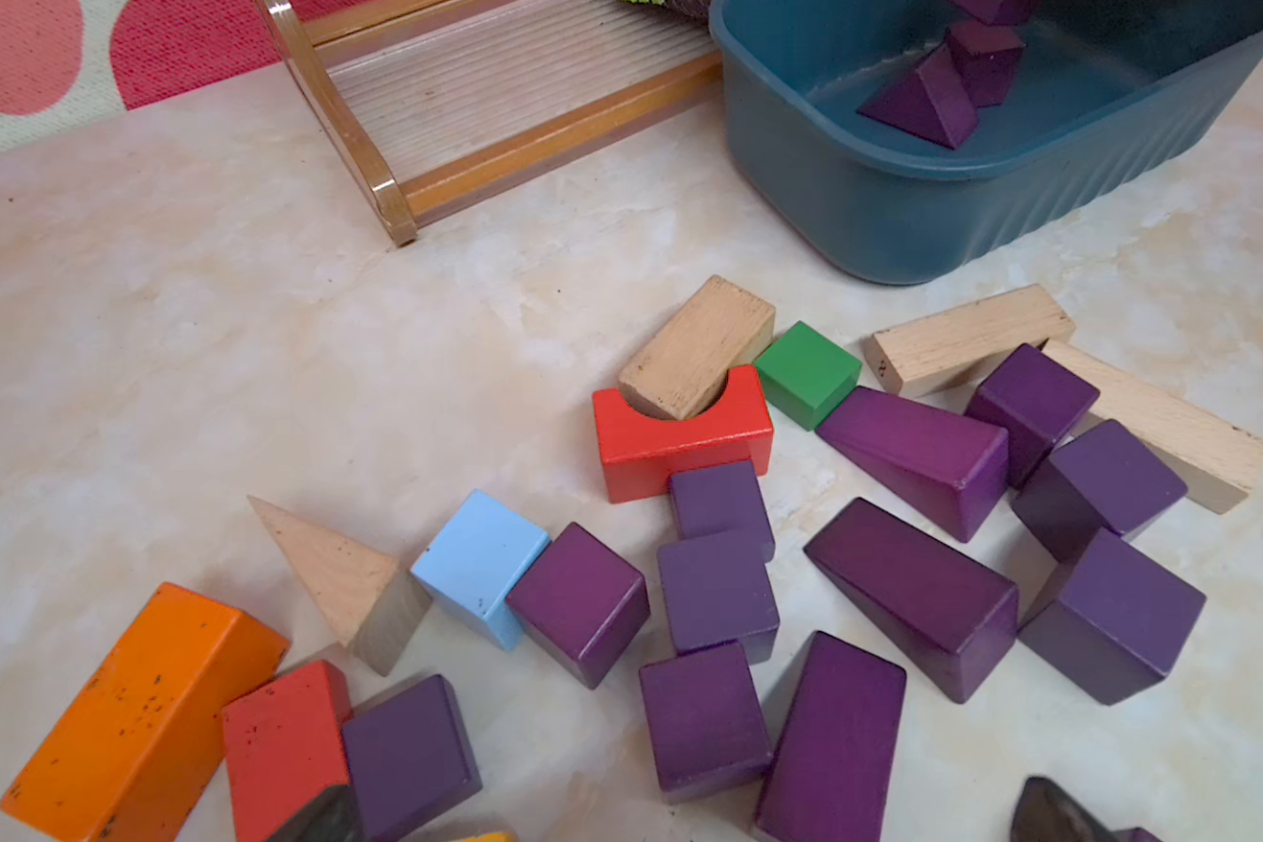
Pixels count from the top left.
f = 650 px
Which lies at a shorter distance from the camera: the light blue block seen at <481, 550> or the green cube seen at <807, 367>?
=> The light blue block is in front.
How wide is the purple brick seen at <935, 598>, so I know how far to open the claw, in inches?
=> I'd put it at 1.3 inches.
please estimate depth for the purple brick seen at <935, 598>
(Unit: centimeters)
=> It's 18.9 centimeters away.
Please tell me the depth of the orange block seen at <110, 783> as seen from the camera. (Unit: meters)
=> Its depth is about 0.161 meters.
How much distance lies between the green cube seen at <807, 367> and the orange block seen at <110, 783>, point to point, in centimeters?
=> Approximately 23.1 centimeters.
